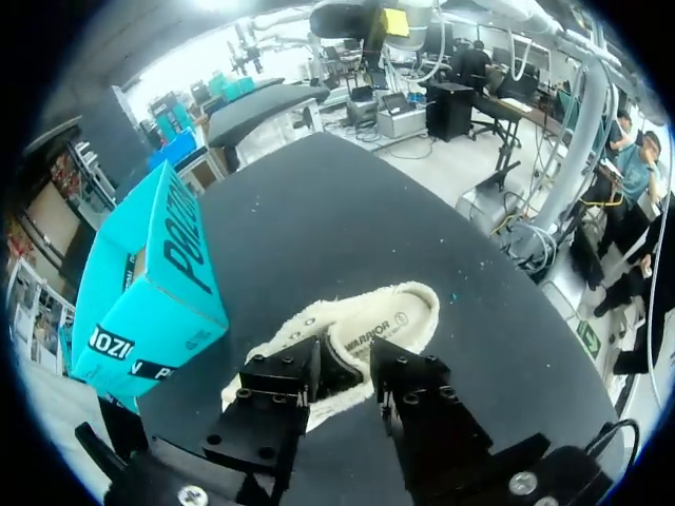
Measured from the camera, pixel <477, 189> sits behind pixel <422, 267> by 64 cm.
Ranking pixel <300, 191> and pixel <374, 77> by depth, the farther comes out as pixel <300, 191>.
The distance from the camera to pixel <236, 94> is 169 cm.
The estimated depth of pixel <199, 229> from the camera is 38 cm.
